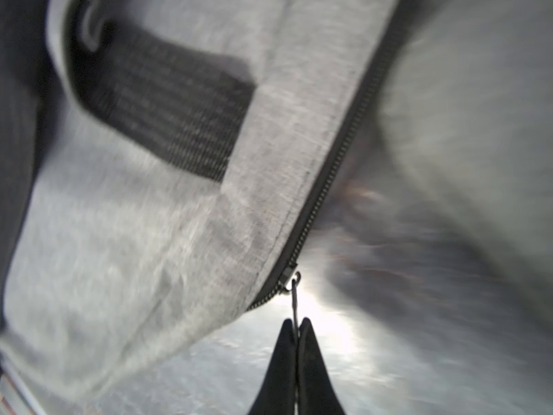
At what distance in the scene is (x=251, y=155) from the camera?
9.1cm

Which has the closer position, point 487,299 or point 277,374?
point 277,374

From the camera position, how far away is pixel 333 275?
118 millimetres

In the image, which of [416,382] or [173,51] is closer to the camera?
[173,51]

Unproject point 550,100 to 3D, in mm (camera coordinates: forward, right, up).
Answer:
(81, 103, 37)

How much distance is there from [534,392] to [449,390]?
3.1 centimetres

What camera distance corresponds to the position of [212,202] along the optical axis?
0.328 ft

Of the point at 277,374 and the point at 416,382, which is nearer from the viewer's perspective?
the point at 277,374

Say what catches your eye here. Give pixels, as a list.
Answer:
- slider (285, 278)

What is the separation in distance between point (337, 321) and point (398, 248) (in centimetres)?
4.7

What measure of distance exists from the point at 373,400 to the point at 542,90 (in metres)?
0.146

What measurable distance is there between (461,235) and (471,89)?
0.056 meters

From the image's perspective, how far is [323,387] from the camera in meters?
0.064

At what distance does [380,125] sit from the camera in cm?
10.1

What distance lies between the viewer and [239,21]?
0.258 feet

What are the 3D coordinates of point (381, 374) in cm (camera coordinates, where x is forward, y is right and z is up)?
(11.3, 5.3, -7.7)

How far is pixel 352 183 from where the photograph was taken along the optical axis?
4.32 inches

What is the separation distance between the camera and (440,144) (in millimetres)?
95
